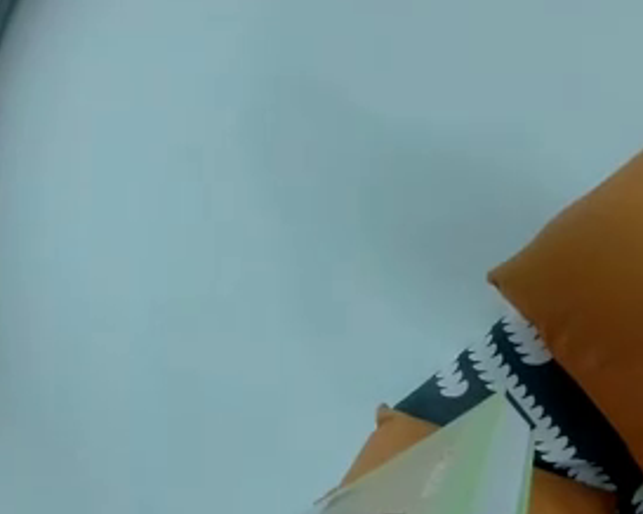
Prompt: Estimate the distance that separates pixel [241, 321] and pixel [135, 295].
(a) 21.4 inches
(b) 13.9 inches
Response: (b) 13.9 inches

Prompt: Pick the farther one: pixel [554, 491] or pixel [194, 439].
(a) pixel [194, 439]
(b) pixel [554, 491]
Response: (a) pixel [194, 439]

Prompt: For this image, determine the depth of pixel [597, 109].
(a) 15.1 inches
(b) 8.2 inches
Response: (a) 15.1 inches

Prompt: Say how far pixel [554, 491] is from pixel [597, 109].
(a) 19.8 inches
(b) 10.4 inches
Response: (a) 19.8 inches

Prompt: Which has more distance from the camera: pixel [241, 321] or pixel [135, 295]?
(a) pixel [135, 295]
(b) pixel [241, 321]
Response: (a) pixel [135, 295]

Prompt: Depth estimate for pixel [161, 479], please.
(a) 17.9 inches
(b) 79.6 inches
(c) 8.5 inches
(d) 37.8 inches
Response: (d) 37.8 inches

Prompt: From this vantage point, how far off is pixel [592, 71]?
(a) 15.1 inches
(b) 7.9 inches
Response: (a) 15.1 inches

